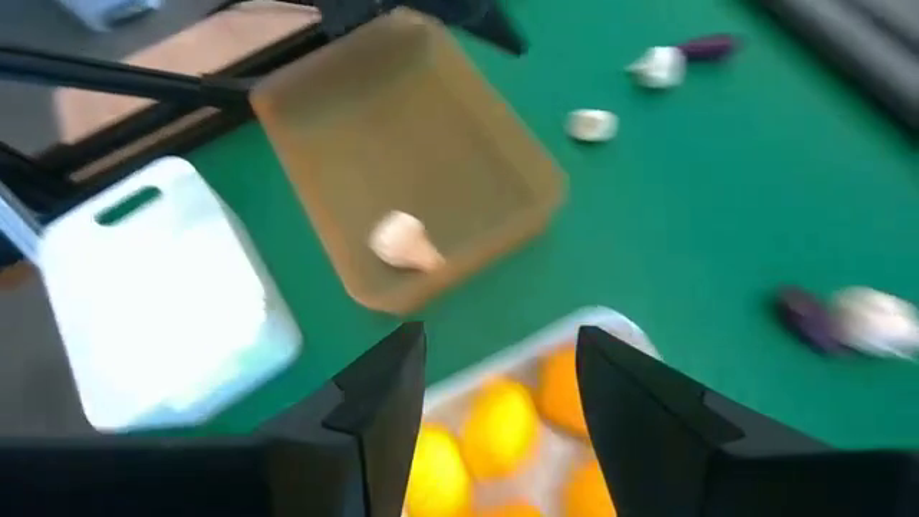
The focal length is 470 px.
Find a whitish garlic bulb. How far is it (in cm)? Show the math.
Position in the image: (404, 249)
Endpoints: (389, 263), (424, 229)
Size in pixels = √((424 − 389)² + (263 − 229)²) = 49 px
Actual size ≈ 4.1 cm
Depth = focal length × actual size ÷ size in pixels = 470 × 4.1 ÷ 49 = 39.3 cm
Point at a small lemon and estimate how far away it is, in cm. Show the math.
Position in the image: (503, 422)
Endpoints: (484, 479), (517, 382)
Size in pixels = √((517 − 484)² + (479 − 382)²) = 102 px
Actual size ≈ 6.8 cm
Depth = focal length × actual size ÷ size in pixels = 470 × 6.8 ÷ 102 = 31.3 cm
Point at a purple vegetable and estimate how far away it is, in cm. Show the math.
Position in the image: (710, 48)
Endpoints: (678, 48), (735, 48)
Size in pixels = 735 − 678 = 57 px
Actual size ≈ 5.1 cm
Depth = focal length × actual size ÷ size in pixels = 470 × 5.1 ÷ 57 = 42.1 cm
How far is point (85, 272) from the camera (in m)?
0.374
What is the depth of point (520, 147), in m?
0.384
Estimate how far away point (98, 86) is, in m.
0.406
